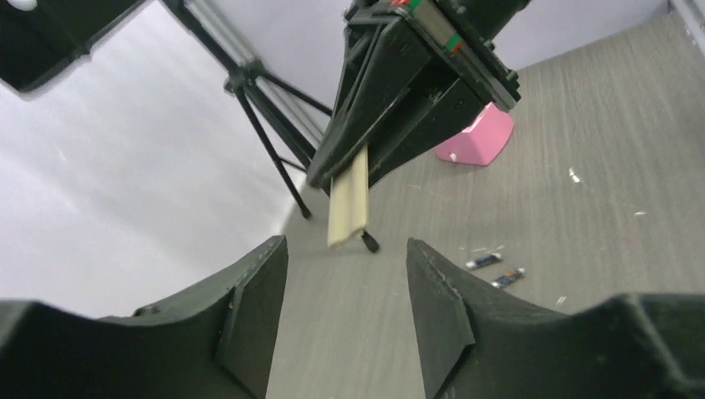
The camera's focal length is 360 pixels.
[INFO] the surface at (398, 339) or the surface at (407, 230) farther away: the surface at (407, 230)
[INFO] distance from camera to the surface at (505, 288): 40.7 cm
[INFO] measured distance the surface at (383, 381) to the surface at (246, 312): 38.5 cm
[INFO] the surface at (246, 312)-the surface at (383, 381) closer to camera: the surface at (246, 312)
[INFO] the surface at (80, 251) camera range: 52.0 cm
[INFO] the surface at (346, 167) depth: 16.7 cm
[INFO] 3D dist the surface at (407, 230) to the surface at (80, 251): 48.6 cm
